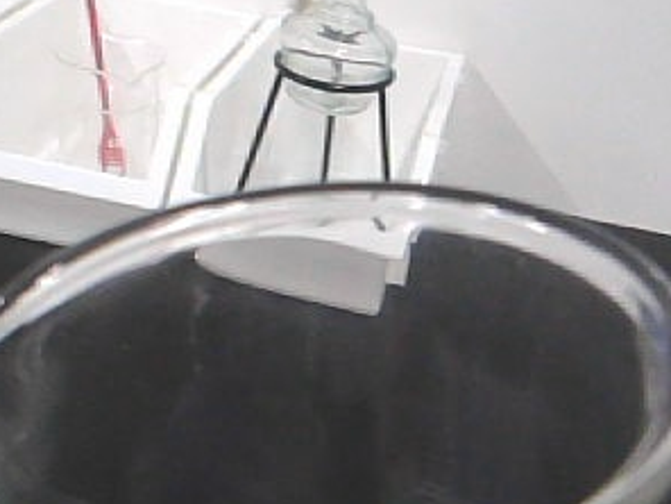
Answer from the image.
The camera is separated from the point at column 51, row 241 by 728 millimeters.
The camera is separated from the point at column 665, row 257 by 828 millimeters.
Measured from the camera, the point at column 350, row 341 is 136 millimeters away.
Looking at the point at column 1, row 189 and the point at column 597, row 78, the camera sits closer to the point at column 1, row 189.
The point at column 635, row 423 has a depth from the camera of 106 millimeters.
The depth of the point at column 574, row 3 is 808 millimeters.
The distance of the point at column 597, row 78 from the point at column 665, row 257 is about 142 millimeters.
